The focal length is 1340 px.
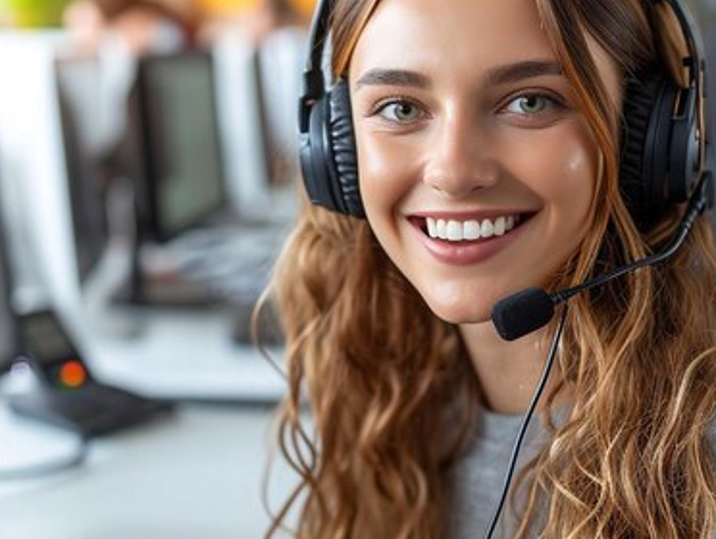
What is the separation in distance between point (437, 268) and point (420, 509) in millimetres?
237

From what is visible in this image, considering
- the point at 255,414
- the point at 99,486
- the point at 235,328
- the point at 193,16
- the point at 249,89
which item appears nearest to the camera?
the point at 99,486

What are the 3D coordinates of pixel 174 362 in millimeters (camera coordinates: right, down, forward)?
(-275, 140, 2030)

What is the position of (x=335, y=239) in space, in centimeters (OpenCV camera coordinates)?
(-2, -3, 114)

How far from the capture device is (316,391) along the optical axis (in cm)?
115

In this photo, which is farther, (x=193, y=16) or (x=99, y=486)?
(x=193, y=16)

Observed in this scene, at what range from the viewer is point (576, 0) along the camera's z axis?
0.87 m

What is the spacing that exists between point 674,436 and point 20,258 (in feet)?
5.25

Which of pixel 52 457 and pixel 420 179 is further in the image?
pixel 52 457

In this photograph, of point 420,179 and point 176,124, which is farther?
point 176,124

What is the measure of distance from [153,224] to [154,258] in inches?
19.2

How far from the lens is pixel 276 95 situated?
3.87 meters

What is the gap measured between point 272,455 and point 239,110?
94.7 inches

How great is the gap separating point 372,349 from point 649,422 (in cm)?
31

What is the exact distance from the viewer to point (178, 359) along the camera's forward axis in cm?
206

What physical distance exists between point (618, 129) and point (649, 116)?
0.9 inches

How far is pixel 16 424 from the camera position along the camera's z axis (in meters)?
1.75

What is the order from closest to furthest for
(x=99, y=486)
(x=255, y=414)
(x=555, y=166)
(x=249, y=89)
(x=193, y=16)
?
(x=555, y=166) < (x=99, y=486) < (x=255, y=414) < (x=249, y=89) < (x=193, y=16)

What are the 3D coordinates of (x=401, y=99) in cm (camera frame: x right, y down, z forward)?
(3, -12, 92)

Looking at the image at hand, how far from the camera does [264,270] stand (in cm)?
251

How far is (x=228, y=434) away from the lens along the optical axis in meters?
1.73

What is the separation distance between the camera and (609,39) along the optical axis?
2.94 ft

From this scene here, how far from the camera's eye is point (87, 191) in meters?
2.22
